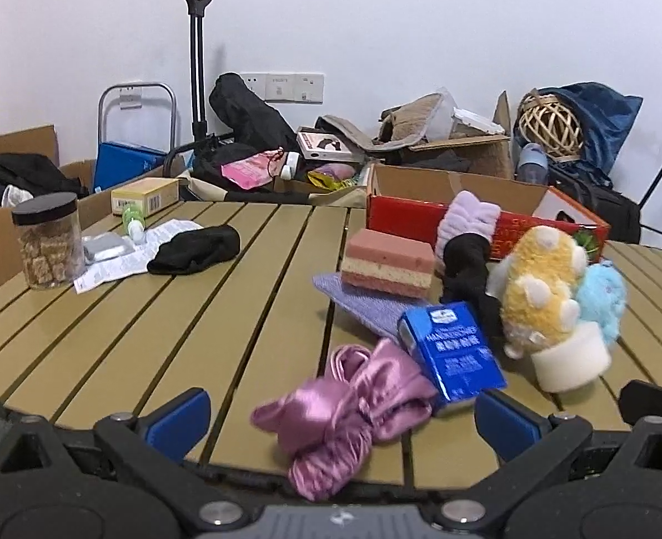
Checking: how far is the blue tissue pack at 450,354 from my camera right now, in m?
Close to 0.266 meters.
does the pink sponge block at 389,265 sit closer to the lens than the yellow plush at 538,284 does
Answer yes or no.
No
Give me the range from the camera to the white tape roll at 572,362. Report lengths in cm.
The camera is 25.4 centimeters from the white tape roll at 572,362.
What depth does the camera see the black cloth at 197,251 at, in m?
Maybe 0.456 meters.
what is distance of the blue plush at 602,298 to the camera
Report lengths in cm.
Close to 29.1 centimeters.
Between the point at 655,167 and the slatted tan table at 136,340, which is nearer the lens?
The closer one is the slatted tan table at 136,340.
